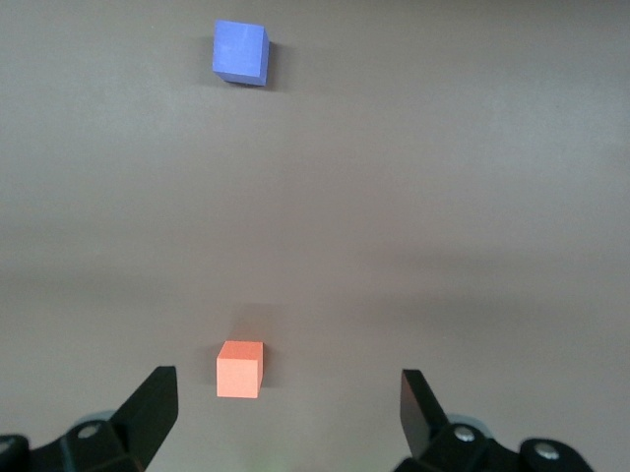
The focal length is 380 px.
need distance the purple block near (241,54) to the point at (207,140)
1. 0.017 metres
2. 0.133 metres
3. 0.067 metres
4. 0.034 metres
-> 2. 0.133 metres
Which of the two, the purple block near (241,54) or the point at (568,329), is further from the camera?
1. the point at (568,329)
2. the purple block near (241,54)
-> 1. the point at (568,329)
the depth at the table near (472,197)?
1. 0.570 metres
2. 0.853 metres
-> 1. 0.570 metres
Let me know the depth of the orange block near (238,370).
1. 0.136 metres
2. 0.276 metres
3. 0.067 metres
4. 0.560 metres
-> 4. 0.560 metres
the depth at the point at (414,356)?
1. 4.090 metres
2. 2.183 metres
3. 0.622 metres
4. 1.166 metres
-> 3. 0.622 metres
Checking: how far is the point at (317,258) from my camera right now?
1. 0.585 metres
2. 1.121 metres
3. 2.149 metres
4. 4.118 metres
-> 1. 0.585 metres
